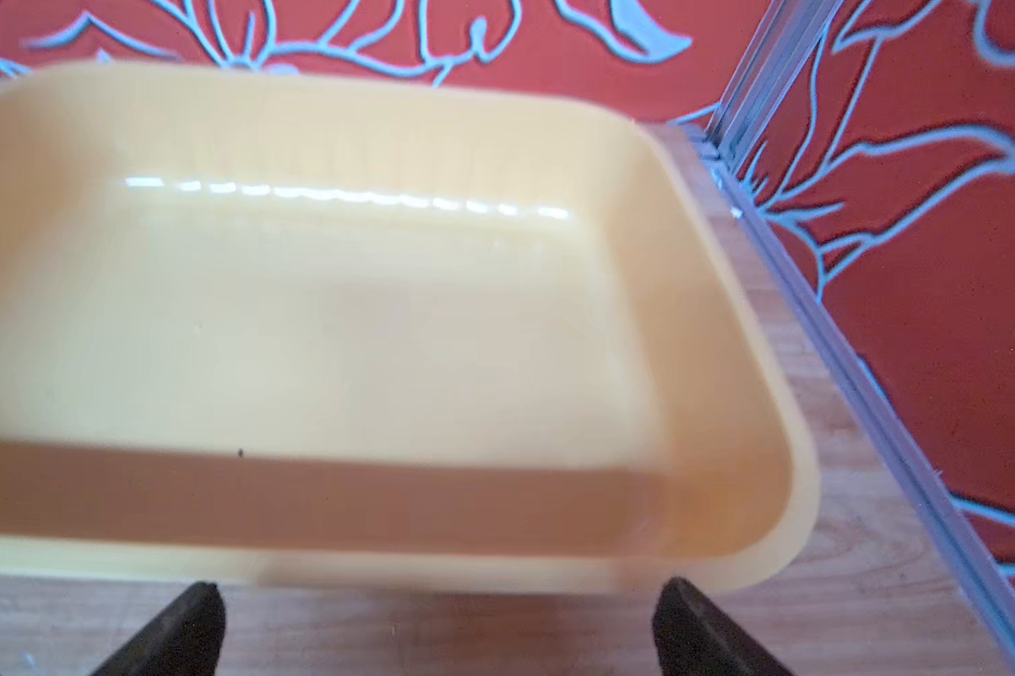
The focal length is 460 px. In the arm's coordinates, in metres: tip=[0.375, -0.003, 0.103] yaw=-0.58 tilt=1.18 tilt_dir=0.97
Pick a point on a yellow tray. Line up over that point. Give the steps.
Yellow tray: pixel (251, 328)
Spot straight below the gripper: (429, 674)
Error right in the picture ~ -0.097 m
Error up in the picture ~ 0.139 m
Picture right, in the arm's axes = (cos(yaw), sin(yaw)) = (cos(-0.58), sin(-0.58)) = (0.836, -0.548)
Picture up, in the arm's axes = (-sin(yaw), cos(yaw)) = (0.548, 0.836)
Move = error right * picture right + error up * picture up = -0.097 * (0.836, -0.548) + 0.139 * (0.548, 0.836) = (-0.005, 0.169) m
Goal = tip + move = (0.375, -0.003) + (-0.005, 0.169) = (0.370, 0.166) m
Distance to move = sqrt((-0.005)**2 + 0.169**2) = 0.169 m
Already lined up (within 0.02 m)? 0.169 >= 0.02, so no
